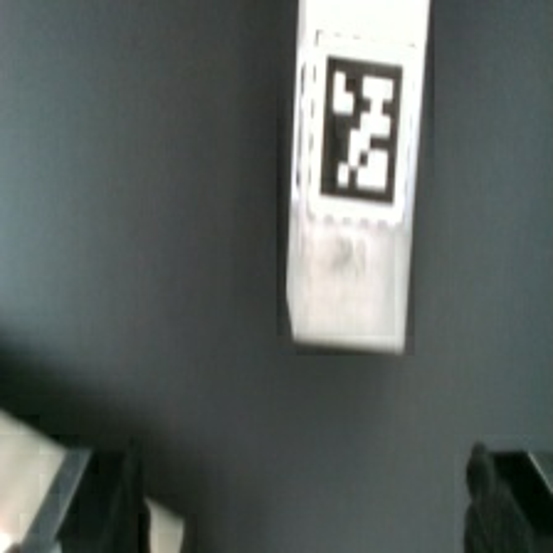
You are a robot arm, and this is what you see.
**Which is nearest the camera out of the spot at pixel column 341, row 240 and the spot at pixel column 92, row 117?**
the spot at pixel column 341, row 240

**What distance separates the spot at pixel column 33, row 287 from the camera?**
12.8 cm

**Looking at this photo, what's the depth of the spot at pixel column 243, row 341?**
13.4 cm

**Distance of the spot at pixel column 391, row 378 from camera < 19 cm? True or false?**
true

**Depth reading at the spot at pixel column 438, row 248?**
13.5 cm

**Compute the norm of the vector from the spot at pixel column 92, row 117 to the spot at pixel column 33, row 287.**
3.7 cm

